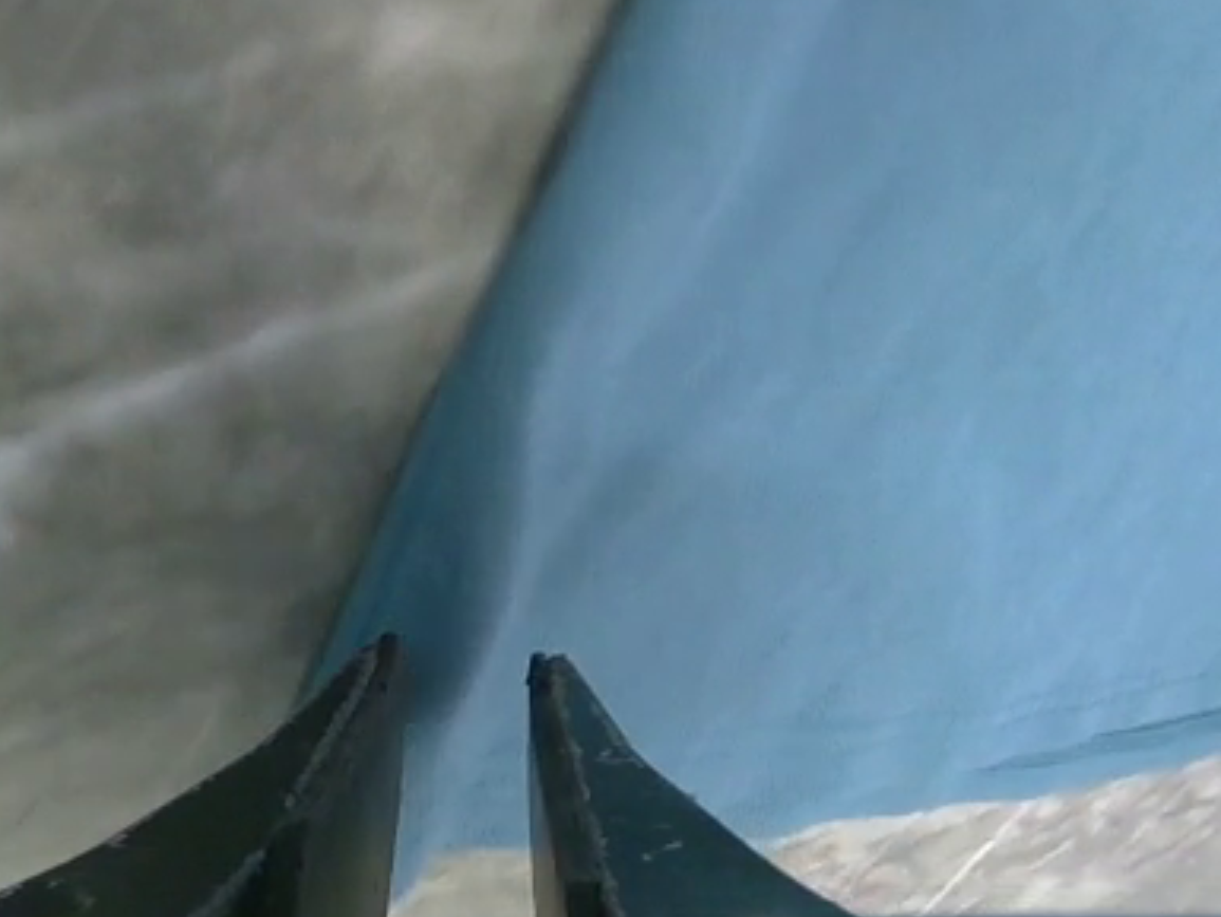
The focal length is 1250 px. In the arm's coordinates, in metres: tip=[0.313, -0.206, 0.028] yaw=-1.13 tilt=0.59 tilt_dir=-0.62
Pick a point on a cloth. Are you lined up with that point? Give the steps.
Cloth: pixel (984, 391)
Where the gripper would land: (398, 595)
Error right in the picture ~ 0.104 m
Error up in the picture ~ 0.003 m
Picture right, in the arm's axes = (cos(yaw), sin(yaw)) = (cos(-1.13), sin(-1.13)) = (0.427, -0.904)
Picture up, in the arm's axes = (-sin(yaw), cos(yaw)) = (0.904, 0.427)
Move = error right * picture right + error up * picture up = 0.104 * (0.427, -0.904) + 0.003 * (0.904, 0.427) = (0.047, -0.093) m
New position = tip + move = (0.313, -0.206) + (0.047, -0.093) = (0.360, -0.299) m
Distance to move = sqrt(0.047**2 + (-0.093)**2) = 0.104 m
Lined up (within 0.02 m)? 0.104 >= 0.02, so no
